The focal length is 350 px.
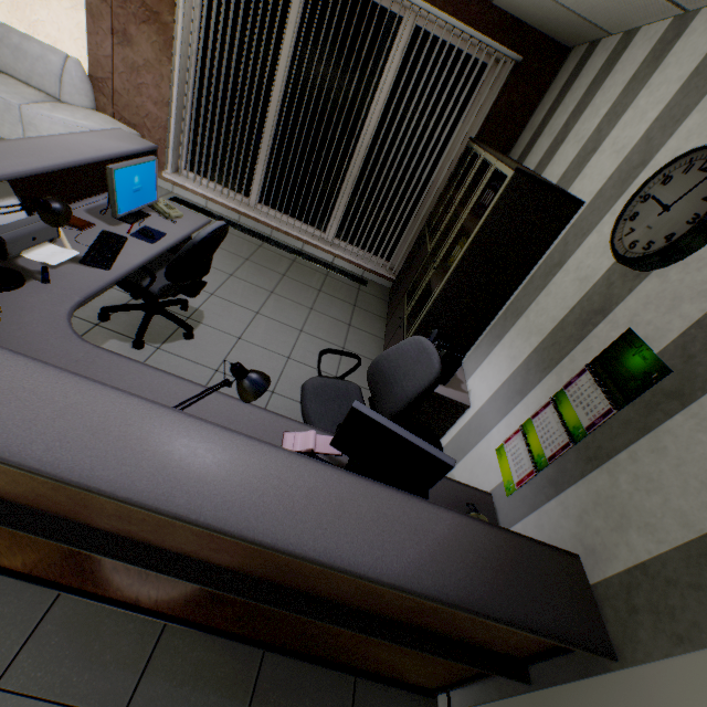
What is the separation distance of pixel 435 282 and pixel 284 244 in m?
2.86

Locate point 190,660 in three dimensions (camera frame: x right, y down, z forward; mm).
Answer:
(-762, 1433, 1652)

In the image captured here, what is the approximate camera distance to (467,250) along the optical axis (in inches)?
105

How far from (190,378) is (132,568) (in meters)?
1.61

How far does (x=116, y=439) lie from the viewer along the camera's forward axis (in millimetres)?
1067

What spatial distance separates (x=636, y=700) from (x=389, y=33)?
5.54 metres

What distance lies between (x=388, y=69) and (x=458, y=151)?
1231 millimetres

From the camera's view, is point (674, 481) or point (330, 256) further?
point (330, 256)

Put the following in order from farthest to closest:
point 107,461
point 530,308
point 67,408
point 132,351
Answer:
point 132,351 > point 530,308 > point 67,408 > point 107,461

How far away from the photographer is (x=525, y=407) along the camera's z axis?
7.16ft

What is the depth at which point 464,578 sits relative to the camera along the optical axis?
3.84ft

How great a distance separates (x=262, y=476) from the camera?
116cm

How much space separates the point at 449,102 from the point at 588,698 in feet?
17.2

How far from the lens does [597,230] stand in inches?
86.3

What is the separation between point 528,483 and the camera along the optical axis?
191cm

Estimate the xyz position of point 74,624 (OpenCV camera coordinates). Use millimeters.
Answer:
(-1257, 1222, 1593)

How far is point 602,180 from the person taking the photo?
2.33 meters

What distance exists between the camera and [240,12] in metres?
3.81

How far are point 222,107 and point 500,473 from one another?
533 cm

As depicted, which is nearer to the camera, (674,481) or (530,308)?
(674,481)

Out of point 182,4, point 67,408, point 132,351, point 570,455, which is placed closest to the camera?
point 67,408

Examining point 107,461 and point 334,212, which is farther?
point 334,212

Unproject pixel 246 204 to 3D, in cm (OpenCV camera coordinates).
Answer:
(-157, -219, 521)
